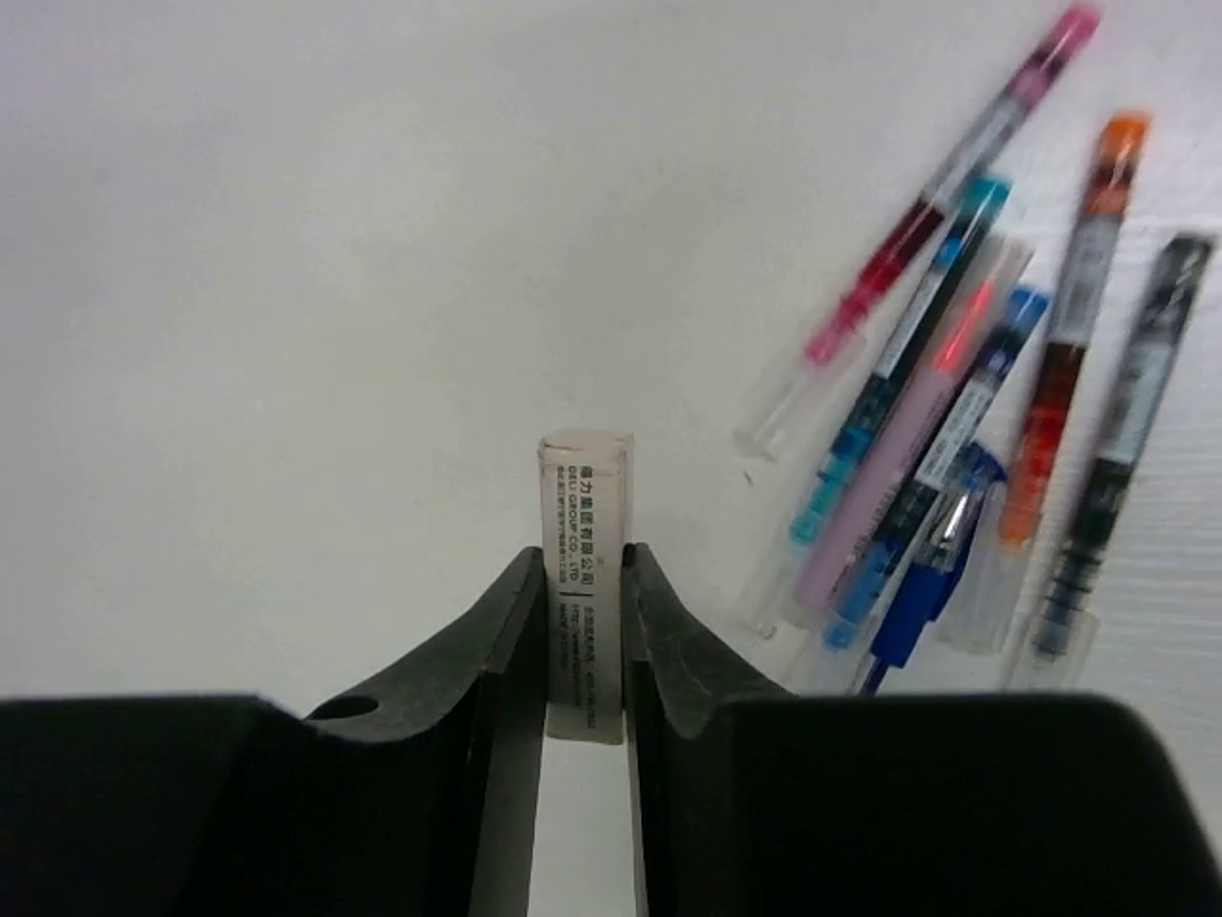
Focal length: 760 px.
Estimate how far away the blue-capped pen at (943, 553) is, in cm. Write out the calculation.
Real size: about 6.5 cm
Edges: (890, 667), (990, 454)
Size in pixels = sqrt((990 - 890)^2 + (667 - 454)^2) = 235 px
Distance = focal length * real size / size in pixels = 760 * 6.5 / 235 = 21.0 cm
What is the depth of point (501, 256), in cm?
26.9
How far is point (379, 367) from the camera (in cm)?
29.0
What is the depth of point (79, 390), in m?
0.364
